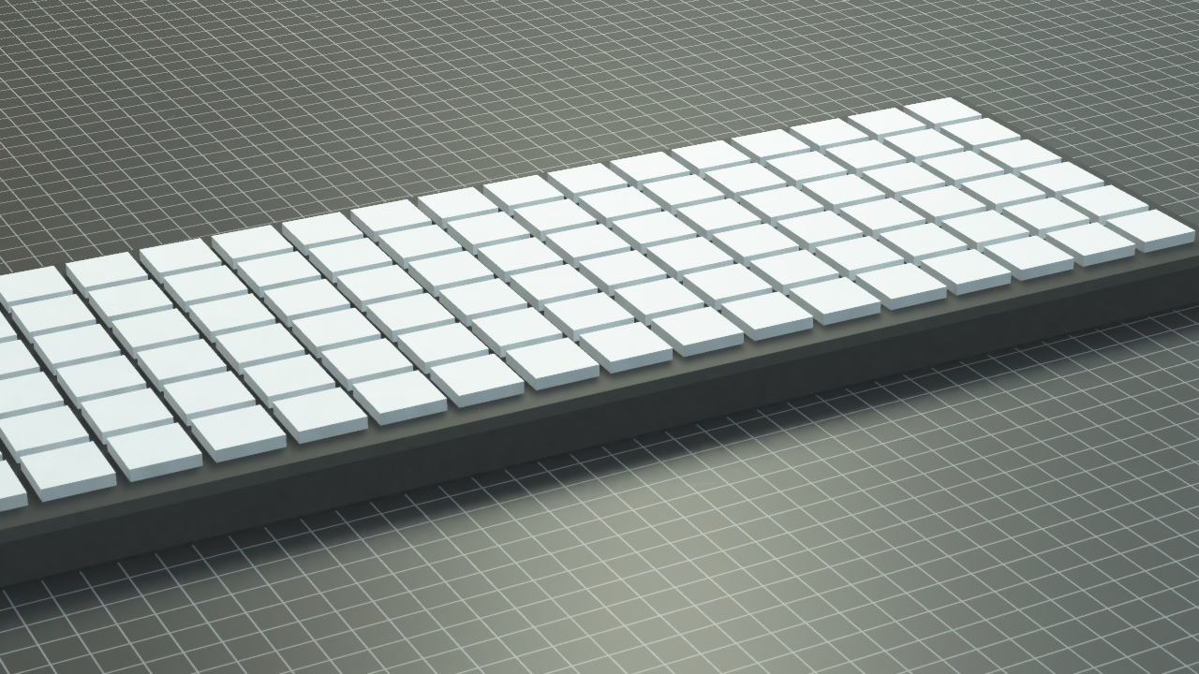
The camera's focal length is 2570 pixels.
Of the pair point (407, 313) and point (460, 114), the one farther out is point (460, 114).
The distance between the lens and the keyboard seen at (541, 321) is 608 mm.
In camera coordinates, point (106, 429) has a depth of 558 mm.
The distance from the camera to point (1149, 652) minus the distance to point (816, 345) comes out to -95 mm.
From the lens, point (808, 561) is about 540 mm away.
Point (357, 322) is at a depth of 607 mm.
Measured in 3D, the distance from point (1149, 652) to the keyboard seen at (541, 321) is 171 mm.
